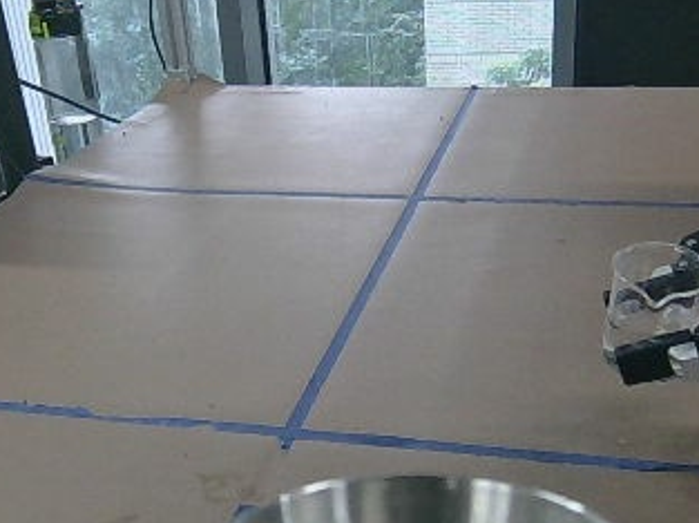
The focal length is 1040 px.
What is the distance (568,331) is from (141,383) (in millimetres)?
286

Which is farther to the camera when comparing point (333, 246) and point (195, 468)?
point (333, 246)

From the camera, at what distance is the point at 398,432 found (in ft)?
1.960

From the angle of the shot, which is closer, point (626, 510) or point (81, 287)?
point (626, 510)

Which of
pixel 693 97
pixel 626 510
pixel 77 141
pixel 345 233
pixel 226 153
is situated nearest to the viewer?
pixel 626 510

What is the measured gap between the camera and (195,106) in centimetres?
131.2

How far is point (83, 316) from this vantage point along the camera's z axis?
768mm

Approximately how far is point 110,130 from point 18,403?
0.628 metres

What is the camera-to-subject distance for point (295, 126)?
1201 mm

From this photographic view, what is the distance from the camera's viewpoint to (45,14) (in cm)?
131.2

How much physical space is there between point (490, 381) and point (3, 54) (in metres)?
0.720

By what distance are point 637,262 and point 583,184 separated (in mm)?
409

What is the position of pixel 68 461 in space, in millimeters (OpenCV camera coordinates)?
(-162, 115, 588)

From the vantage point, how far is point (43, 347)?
28.41 inches

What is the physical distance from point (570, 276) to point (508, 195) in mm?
185

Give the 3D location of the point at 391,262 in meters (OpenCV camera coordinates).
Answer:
(0.034, 0.001, 0.828)

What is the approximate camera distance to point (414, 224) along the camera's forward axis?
896 millimetres

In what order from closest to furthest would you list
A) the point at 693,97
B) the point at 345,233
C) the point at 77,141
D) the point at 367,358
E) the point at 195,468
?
the point at 195,468, the point at 367,358, the point at 345,233, the point at 693,97, the point at 77,141

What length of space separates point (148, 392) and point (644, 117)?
70.5 centimetres

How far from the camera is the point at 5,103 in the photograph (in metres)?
1.130

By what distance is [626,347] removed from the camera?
537mm

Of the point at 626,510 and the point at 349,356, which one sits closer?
the point at 626,510

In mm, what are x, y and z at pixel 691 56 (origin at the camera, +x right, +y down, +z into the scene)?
(451, -268, 1410)
